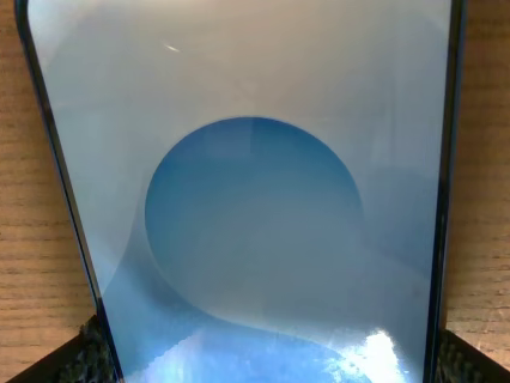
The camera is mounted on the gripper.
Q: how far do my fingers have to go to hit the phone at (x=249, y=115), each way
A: Left by 0.3 centimeters; up by 5.7 centimeters; forward by 0.4 centimeters.
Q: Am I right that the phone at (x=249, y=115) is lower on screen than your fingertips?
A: No.
